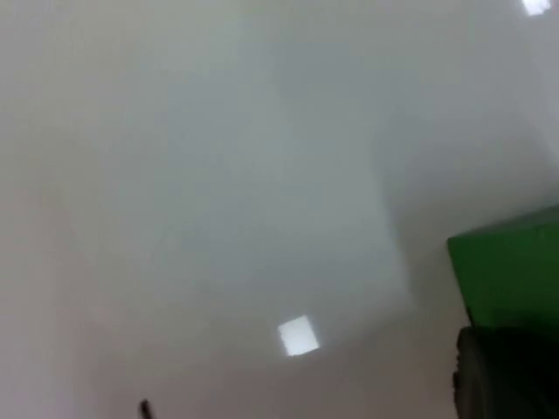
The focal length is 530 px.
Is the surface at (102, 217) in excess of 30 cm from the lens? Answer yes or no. no
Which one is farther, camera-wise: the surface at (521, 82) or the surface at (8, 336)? surface at (521, 82)
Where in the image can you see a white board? (218, 191)
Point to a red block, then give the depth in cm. not in the image
